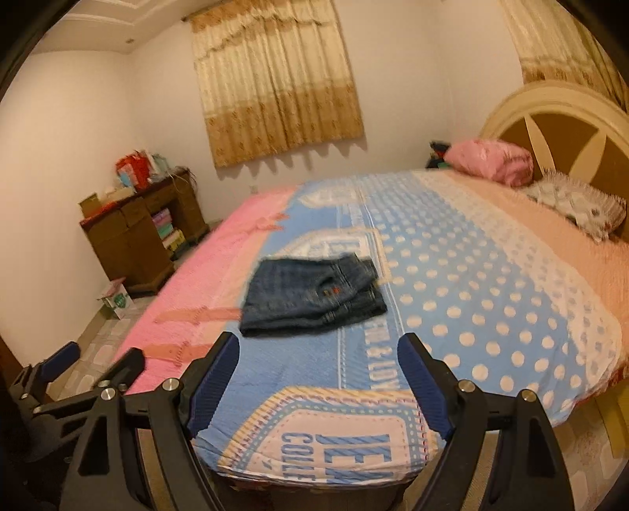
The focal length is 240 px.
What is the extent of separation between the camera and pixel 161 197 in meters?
1.782

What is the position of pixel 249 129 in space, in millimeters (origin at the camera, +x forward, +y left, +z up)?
(1986, 652, 1367)

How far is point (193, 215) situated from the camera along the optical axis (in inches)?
91.10

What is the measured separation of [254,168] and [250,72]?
41.28 inches

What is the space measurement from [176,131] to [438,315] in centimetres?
285.9

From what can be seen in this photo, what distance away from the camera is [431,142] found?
1902 millimetres

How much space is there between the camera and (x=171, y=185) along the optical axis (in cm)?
192.1

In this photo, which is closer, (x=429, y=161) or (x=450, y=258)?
(x=450, y=258)

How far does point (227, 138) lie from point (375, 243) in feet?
6.808

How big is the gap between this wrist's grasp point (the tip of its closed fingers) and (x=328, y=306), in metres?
0.351

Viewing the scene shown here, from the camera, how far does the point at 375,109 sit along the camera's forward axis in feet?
6.263

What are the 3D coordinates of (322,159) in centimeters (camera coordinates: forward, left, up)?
(223.6, -5.9, 110.3)

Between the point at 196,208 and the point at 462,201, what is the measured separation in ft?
8.158

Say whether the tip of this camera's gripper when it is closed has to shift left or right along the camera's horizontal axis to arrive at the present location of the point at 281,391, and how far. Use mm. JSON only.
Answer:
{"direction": "left", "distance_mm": 61}

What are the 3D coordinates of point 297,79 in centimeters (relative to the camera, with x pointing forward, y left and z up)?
(172.6, 18.0, 177.7)

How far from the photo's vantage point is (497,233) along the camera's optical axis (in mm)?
667

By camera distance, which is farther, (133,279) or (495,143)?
(133,279)

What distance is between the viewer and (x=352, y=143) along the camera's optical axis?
212.3 cm

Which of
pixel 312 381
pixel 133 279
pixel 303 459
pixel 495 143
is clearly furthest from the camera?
pixel 133 279

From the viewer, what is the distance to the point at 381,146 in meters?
2.118

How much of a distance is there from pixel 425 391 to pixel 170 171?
8.913 ft

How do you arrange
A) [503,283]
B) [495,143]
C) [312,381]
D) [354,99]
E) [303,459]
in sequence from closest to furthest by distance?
1. [303,459]
2. [312,381]
3. [503,283]
4. [495,143]
5. [354,99]

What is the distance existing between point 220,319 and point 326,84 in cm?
223.1

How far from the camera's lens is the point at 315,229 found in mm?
891

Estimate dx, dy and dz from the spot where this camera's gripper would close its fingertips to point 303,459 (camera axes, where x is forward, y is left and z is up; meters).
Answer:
(0.147, 0.021, -0.245)

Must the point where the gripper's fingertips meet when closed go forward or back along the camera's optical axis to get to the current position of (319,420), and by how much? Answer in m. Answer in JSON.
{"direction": "forward", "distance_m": 0.196}

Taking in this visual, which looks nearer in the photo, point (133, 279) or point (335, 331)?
point (335, 331)
